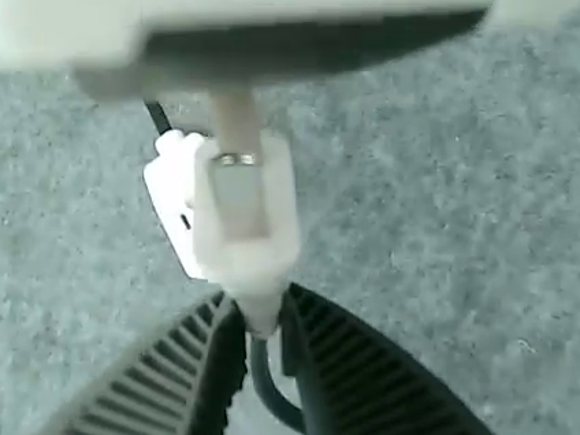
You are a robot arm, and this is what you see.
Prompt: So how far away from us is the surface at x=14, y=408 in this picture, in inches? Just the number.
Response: 8.7

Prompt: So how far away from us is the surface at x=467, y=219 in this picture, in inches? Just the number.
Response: 6.9

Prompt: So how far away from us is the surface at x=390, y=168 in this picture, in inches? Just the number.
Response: 7.1

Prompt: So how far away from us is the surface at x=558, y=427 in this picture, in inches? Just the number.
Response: 6.8

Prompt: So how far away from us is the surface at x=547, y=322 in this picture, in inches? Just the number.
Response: 6.8

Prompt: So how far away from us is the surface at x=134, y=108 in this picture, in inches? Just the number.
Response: 7.9

